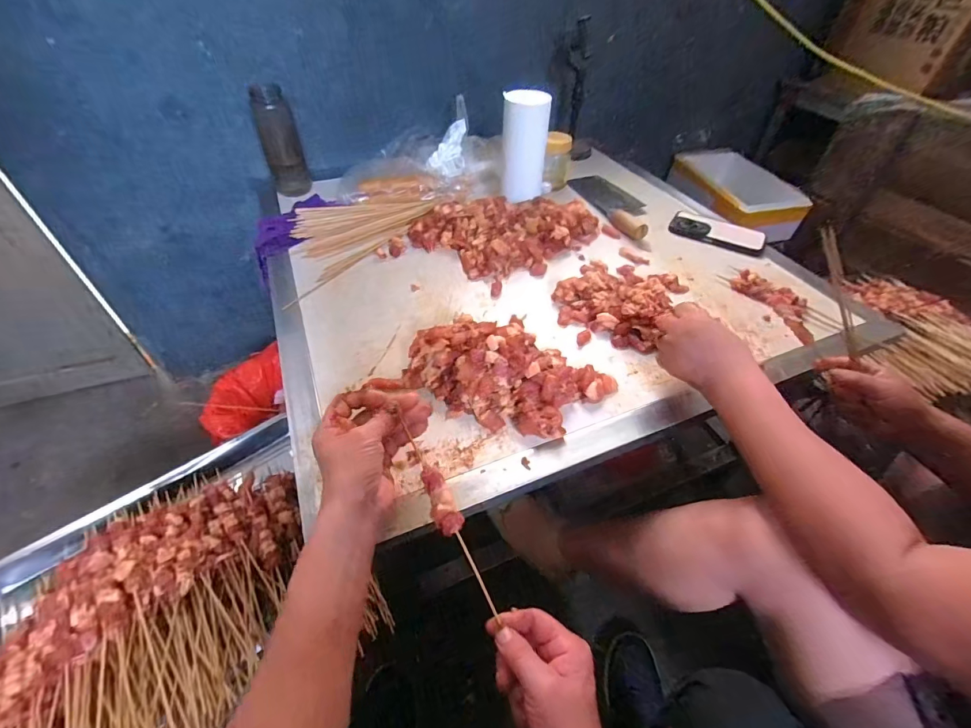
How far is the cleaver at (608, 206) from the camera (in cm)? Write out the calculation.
Opposite edges: (572, 178), (643, 239)
Real span ~ 19.4 cm
Span in pixels = sqrt((643 - 572)**2 + (239 - 178)**2) = 94 px
Focal length ~ 420 px
Distance = focal length * real span / span in pixels = 420 * 19.4 / 94 = 86.7 cm
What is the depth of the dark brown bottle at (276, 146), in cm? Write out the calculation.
Opposite edges: (262, 83), (296, 197)
Real span ~ 23.6 cm
Span in pixels = sqrt((296 - 262)**2 + (197 - 83)**2) = 119 px
Distance = focal length * real span / span in pixels = 420 * 23.6 / 119 = 83.3 cm
